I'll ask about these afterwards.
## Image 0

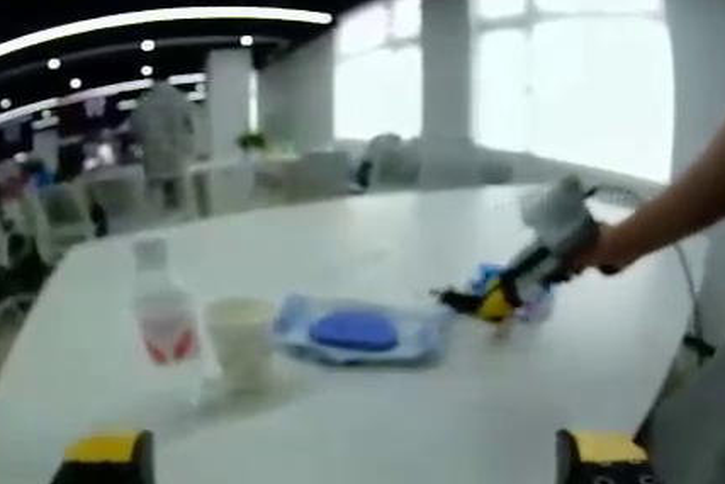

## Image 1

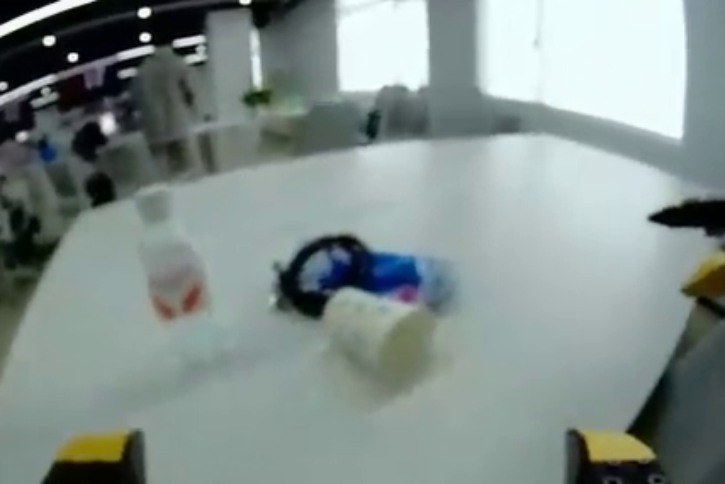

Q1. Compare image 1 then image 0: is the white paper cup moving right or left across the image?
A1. Left.

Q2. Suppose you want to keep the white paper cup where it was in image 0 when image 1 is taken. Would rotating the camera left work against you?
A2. Yes.

